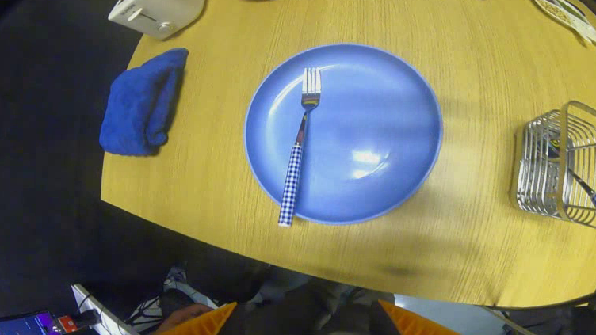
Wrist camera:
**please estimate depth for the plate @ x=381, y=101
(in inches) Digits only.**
10.1

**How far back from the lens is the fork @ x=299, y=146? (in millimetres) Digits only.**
267

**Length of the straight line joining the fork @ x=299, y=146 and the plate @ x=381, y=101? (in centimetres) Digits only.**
10.3

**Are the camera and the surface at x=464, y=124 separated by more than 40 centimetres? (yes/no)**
no

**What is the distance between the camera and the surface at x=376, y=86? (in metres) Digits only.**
0.259

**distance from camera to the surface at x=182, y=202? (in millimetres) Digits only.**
356

